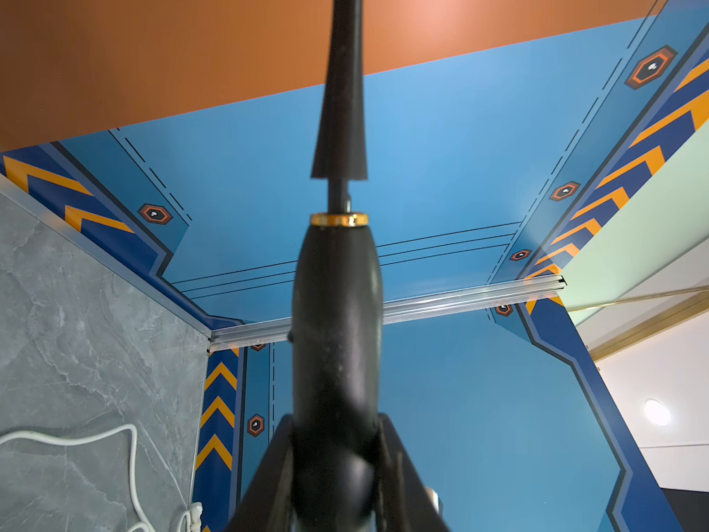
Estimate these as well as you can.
Question: Depth to the point at [133, 304], please.
Answer: approx. 50.7 centimeters

Question: What distance is there between the point at [345, 130] and the point at [484, 42]?
Answer: approx. 33.0 centimeters

Question: Could you estimate how far the point at [287, 35] is from the camera?
Answer: approx. 27.5 centimeters

